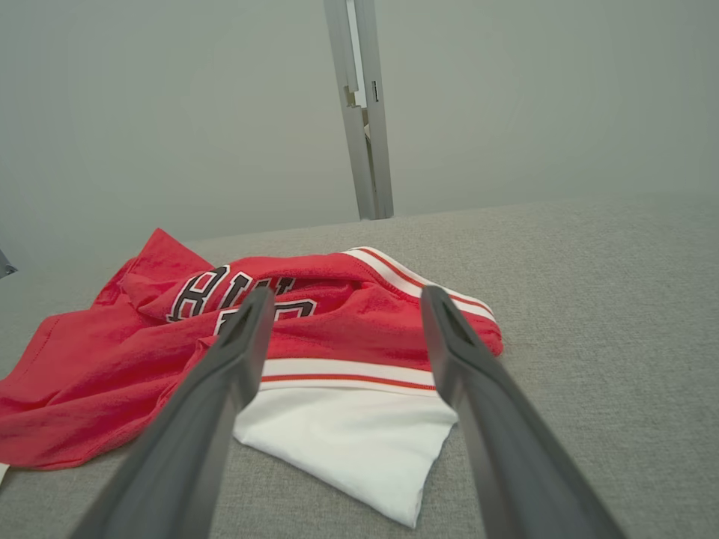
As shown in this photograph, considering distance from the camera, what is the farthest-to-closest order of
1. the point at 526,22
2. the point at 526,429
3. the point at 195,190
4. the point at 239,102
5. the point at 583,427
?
the point at 195,190 > the point at 239,102 > the point at 526,22 > the point at 583,427 > the point at 526,429

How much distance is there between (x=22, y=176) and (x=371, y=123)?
0.805 meters

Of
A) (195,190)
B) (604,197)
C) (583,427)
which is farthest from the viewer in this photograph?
(195,190)

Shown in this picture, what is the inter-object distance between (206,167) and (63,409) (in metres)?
0.620

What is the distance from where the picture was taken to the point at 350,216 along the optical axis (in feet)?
2.602

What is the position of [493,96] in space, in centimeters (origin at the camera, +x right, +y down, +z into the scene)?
(23.3, -30.0, 65.1)

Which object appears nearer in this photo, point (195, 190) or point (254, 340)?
point (254, 340)

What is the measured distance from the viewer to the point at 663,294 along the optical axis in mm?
283

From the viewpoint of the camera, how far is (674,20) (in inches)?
22.48

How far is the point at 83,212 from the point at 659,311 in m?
1.039

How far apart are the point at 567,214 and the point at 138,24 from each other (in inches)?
29.90

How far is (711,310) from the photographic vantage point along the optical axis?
0.869ft

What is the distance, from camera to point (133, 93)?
0.683m

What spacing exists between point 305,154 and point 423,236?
0.411m

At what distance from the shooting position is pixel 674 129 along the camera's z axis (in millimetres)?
651

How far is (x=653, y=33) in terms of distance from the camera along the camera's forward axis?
583 mm

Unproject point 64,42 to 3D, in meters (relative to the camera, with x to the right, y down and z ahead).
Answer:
(-0.557, -0.431, 0.641)

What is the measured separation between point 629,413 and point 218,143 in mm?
752

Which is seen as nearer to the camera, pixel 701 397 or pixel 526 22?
pixel 701 397

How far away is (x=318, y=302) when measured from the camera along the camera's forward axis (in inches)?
9.90

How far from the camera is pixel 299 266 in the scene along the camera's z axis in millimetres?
248

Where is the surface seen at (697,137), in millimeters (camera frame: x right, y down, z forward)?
(586, -229, 654)

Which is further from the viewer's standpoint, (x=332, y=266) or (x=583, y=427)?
(x=332, y=266)
